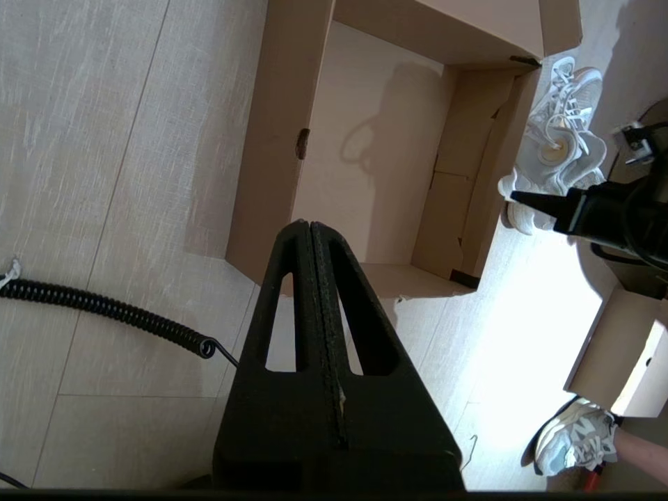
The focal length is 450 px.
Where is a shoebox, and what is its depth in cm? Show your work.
Pixel: (639, 345)
Opposite edges: (608, 409), (662, 299)
Size in pixels = √((662 − 608)² + (409 − 299)²) = 123 px
True size ≈ 28.8 cm
Depth = focal length × true size / size in pixels = 450 × 28.8 / 123 = 105.4 cm
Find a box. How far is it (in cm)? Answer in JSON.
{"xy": [394, 85], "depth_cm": 60.3}
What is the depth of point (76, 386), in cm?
51.1
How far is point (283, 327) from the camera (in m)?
0.589
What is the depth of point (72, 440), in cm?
52.7
